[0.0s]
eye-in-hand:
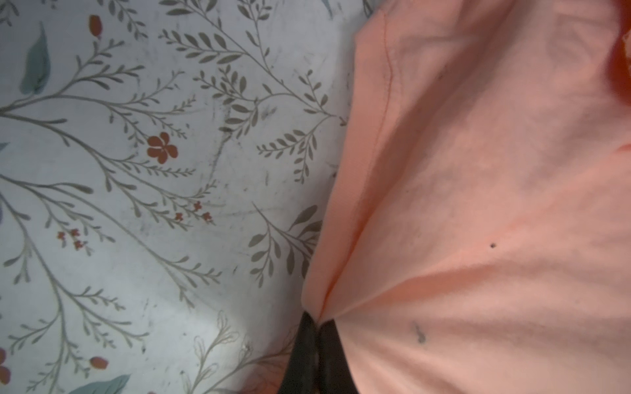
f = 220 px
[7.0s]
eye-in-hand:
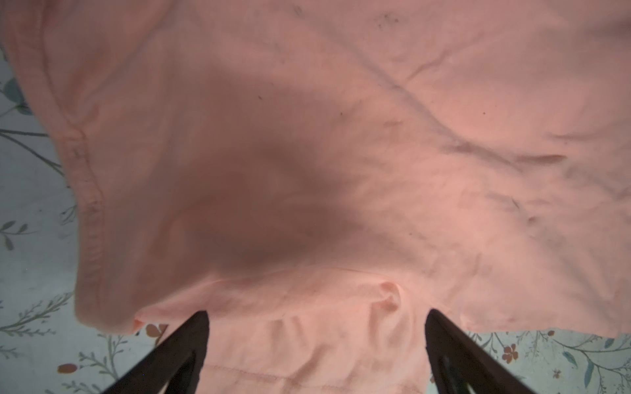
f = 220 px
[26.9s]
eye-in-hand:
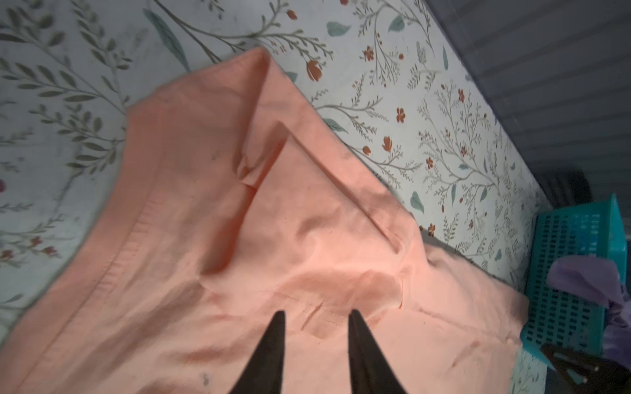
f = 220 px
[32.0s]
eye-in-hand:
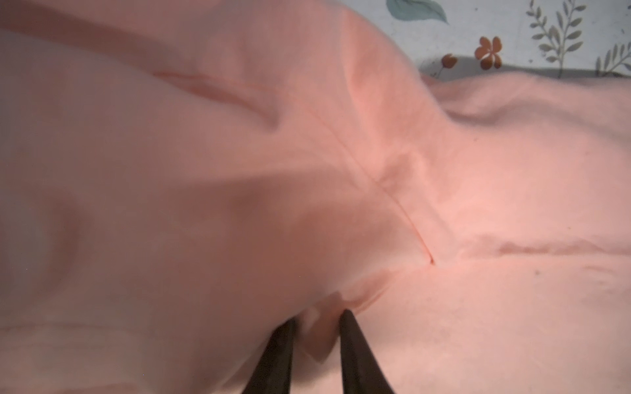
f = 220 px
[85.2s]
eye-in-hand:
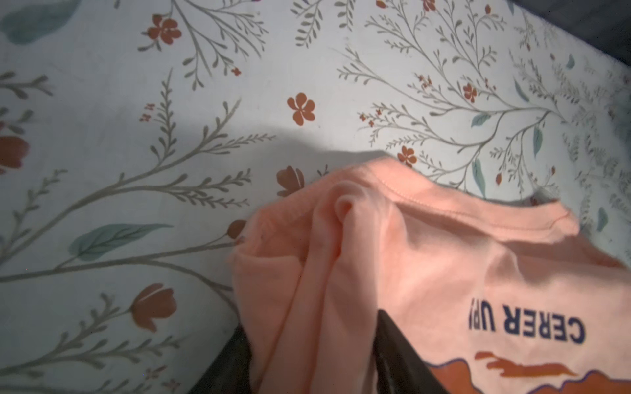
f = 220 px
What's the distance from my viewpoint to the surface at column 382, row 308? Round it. About 10 centimetres
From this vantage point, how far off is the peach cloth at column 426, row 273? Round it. About 11 centimetres
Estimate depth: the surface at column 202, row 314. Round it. About 9 centimetres
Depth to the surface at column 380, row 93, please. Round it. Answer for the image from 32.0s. About 8 centimetres
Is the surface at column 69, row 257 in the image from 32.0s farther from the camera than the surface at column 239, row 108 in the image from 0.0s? No
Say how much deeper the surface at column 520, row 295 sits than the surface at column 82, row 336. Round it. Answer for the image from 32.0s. About 3 centimetres
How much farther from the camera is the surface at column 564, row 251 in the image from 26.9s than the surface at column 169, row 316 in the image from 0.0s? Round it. 32 centimetres
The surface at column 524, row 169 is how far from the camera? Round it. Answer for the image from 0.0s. About 9 centimetres
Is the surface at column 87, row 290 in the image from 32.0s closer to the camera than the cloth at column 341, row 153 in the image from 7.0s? Yes
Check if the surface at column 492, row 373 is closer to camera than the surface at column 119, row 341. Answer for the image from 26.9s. No
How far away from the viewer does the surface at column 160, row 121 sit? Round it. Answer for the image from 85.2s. About 10 centimetres
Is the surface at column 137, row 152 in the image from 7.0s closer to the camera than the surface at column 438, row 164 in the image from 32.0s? No
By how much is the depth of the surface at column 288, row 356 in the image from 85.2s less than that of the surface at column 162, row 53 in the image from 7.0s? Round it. 4 centimetres
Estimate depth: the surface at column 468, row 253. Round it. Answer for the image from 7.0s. About 17 centimetres
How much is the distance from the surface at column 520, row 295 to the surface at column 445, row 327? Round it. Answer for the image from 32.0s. About 4 centimetres
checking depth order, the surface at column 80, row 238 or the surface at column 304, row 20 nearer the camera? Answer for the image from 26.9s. The surface at column 80, row 238
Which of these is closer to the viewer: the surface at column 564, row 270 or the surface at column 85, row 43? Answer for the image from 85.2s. The surface at column 85, row 43
